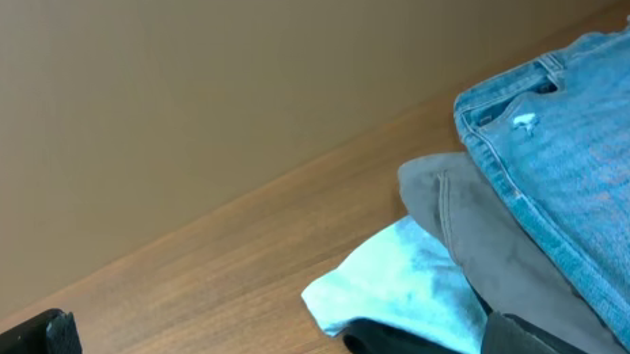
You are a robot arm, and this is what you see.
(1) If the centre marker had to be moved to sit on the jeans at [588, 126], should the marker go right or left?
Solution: right
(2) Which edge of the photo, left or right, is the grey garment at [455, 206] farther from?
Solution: left
